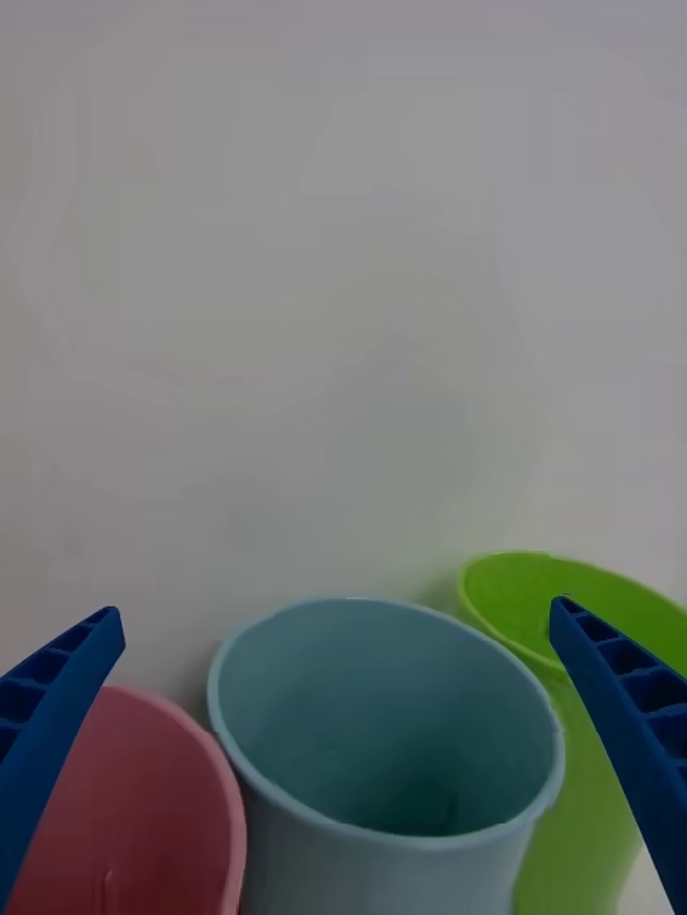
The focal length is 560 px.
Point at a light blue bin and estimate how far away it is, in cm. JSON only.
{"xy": [387, 742], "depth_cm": 34.3}
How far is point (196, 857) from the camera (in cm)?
20.9
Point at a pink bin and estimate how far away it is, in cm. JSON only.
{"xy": [129, 815], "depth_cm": 24.1}
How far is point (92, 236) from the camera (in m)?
0.23
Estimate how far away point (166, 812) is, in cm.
22.9
